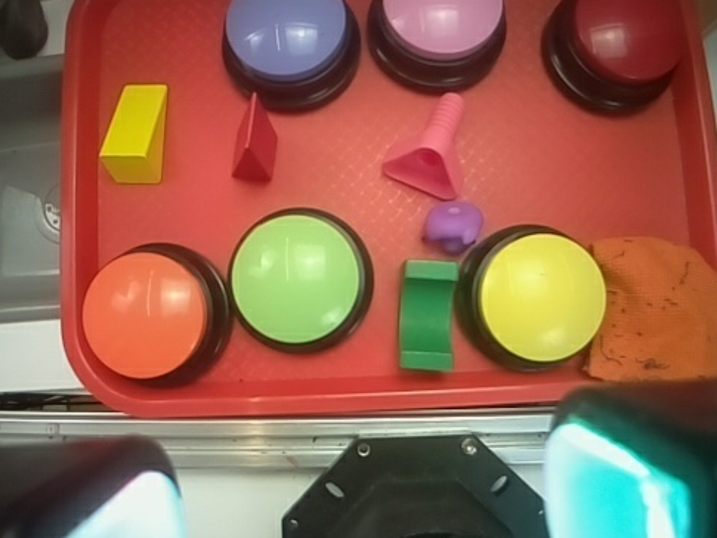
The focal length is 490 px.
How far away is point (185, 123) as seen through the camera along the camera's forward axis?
315 millimetres

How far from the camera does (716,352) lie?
0.268m

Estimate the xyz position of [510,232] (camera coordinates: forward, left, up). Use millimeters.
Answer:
(280, -88, 21)

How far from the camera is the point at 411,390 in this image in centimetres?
28.2

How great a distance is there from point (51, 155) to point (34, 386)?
0.150m

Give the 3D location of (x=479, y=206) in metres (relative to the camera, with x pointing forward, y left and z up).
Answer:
(0.302, -0.075, 0.039)

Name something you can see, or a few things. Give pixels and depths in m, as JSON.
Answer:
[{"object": "block", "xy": [433, 154], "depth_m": 0.268}, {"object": "pale pink button", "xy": [442, 6], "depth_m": 0.282}]

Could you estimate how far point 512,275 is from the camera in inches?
10.44

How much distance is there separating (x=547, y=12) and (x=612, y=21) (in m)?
0.049

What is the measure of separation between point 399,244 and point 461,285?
46 mm

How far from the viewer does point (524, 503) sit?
259 mm

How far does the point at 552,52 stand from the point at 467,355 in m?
0.196

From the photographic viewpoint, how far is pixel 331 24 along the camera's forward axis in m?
0.284

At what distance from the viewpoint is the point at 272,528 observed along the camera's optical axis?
28.3 centimetres

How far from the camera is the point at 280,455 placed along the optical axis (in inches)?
11.28
